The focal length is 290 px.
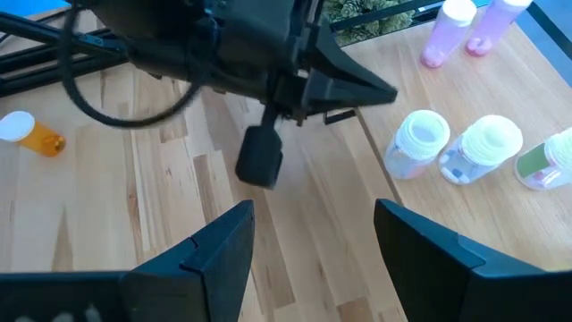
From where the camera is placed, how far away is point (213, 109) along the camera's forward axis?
0.46 meters

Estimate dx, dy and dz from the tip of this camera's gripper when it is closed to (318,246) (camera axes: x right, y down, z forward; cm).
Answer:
(2.4, 9.0, 26.2)

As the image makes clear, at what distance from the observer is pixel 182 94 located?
47.0 cm

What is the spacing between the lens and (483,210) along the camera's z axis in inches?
9.20

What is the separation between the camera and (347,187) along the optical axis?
398mm

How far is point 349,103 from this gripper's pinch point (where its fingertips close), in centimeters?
13.6

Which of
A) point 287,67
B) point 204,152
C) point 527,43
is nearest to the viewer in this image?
point 287,67

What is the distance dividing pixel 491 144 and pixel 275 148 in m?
0.15

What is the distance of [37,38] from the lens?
0.42m

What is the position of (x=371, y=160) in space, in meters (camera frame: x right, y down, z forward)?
(0.112, -0.002, 0.411)

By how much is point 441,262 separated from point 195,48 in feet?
0.66

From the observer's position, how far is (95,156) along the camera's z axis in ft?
1.44

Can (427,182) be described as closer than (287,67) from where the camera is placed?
No

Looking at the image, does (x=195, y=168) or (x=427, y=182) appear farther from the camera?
(x=195, y=168)

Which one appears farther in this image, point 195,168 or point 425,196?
point 195,168

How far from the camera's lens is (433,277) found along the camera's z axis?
0.07 meters

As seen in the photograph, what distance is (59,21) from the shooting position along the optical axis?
0.54m

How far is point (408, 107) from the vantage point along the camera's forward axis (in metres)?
0.27

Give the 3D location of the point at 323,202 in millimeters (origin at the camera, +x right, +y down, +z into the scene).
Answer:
(43, 55, 392)

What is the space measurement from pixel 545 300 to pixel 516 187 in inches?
9.66

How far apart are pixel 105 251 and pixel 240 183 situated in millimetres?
199

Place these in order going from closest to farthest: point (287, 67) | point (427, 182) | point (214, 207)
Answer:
point (287, 67), point (427, 182), point (214, 207)

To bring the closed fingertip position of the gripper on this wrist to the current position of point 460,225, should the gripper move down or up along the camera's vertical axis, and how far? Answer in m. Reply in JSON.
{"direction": "down", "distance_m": 0.033}

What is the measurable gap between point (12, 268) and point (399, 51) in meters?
0.55

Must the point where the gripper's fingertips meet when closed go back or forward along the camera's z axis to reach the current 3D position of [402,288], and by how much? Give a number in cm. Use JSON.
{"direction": "back", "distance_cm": 2.3}

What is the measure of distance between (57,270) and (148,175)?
0.16 metres

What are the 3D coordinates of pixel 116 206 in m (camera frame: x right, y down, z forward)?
(-0.247, 0.062, 0.406)
